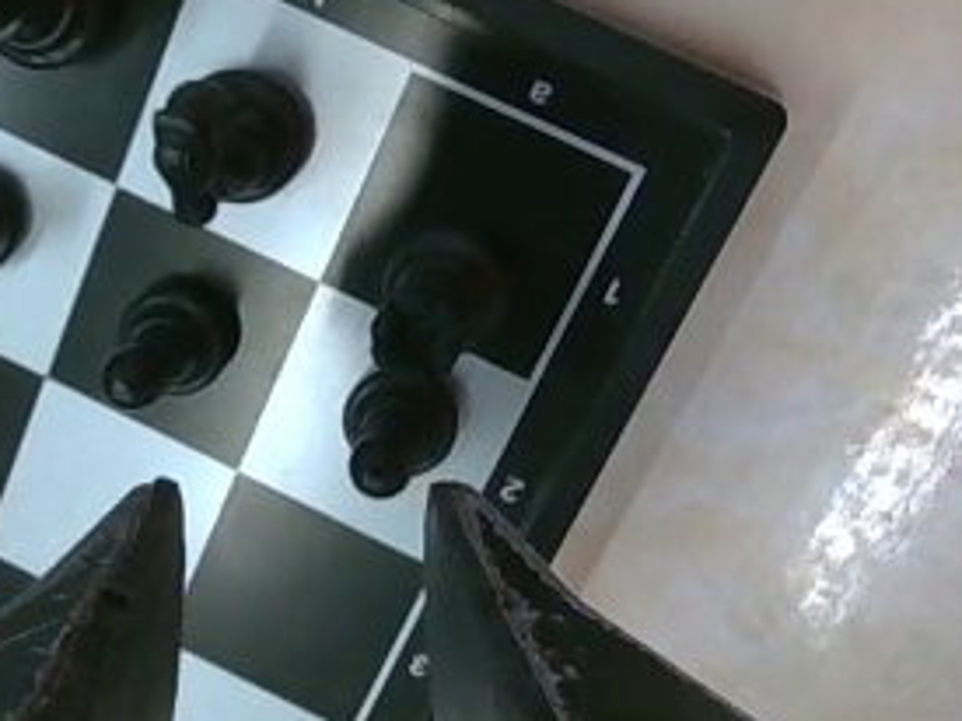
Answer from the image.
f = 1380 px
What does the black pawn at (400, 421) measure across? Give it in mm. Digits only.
15
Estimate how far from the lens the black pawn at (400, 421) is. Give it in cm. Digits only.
18.6
